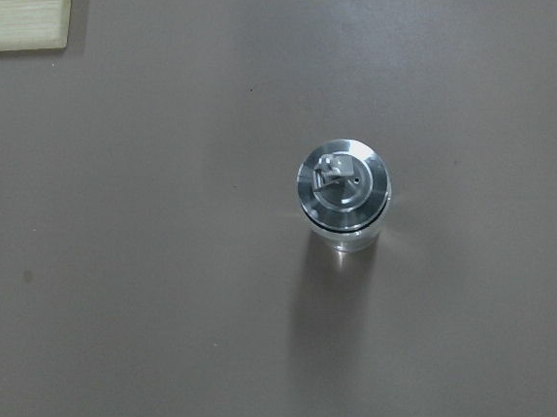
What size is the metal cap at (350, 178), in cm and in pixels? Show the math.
True size ≈ 5.1 cm
Edges: (310, 219), (376, 153)
Size in the image = √((376 - 310)² + (219 - 153)²) = 93 px
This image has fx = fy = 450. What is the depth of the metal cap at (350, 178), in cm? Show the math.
Depth = focal length × true size / size in the image = 450 × 5.1 / 93 = 24.7 cm
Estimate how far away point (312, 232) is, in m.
0.405
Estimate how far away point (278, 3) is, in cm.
44.5
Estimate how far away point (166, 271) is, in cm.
40.9
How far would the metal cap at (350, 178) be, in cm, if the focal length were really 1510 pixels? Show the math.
Depth = focal length × true size / size in the image = 1510 × 5.1 / 93 = 82.8 cm
